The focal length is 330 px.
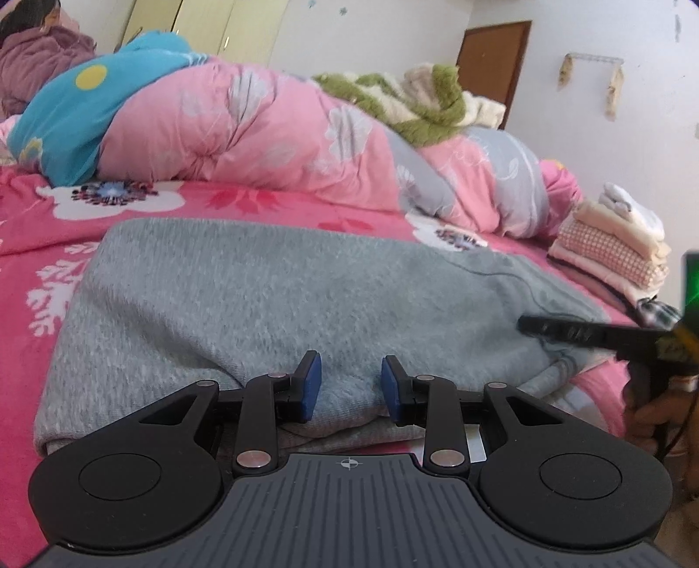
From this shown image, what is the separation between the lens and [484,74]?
6.878 feet

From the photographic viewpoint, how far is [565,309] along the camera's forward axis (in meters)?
0.295

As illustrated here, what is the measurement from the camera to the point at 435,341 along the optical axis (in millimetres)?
202

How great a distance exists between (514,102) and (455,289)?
7.687 ft

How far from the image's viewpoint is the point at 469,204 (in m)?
0.668

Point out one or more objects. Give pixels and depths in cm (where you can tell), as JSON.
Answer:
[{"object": "pink flowered bed", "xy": [39, 219]}, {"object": "grey fleece garment", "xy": [271, 297], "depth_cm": 20.3}]

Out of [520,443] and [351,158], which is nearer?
[520,443]

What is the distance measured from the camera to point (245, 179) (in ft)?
1.619

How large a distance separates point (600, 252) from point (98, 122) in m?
0.994

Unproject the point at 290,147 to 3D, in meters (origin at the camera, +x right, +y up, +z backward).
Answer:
(-0.096, 0.223, -0.483)

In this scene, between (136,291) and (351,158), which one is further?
(351,158)

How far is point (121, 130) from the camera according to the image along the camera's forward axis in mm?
340

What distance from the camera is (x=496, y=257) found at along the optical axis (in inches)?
14.90

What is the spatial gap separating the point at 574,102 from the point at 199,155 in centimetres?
209.6

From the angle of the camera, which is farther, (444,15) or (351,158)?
(444,15)

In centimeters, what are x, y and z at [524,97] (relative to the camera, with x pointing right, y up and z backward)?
(122.3, 133.9, -178.3)

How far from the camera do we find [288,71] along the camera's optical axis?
2.092 meters

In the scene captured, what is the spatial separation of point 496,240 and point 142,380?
77.8 centimetres
